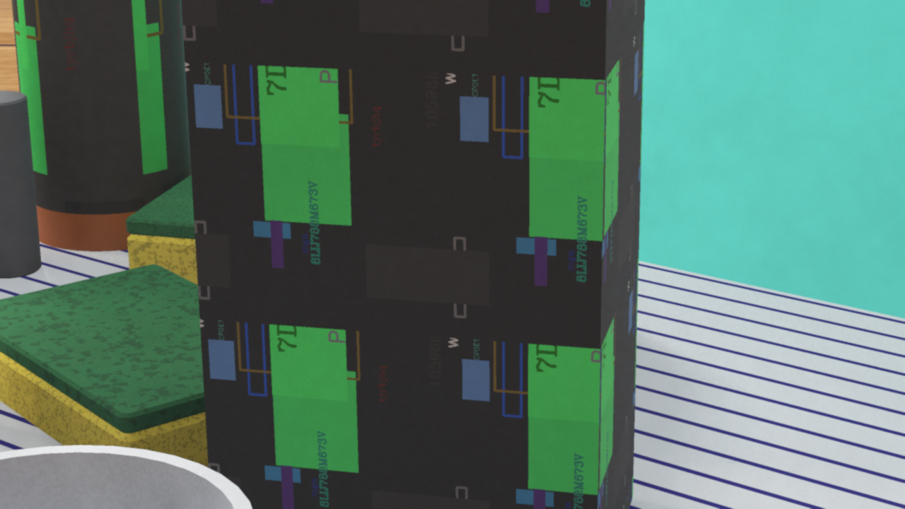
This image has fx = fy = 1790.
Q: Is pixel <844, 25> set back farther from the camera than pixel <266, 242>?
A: yes
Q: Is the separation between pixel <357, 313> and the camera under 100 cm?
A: yes
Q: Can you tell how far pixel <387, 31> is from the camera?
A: roughly 39.1 cm
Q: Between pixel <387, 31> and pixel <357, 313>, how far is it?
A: roughly 6.7 cm
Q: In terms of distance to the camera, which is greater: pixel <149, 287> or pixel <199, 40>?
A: pixel <149, 287>
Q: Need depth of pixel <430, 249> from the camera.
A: roughly 40.5 cm
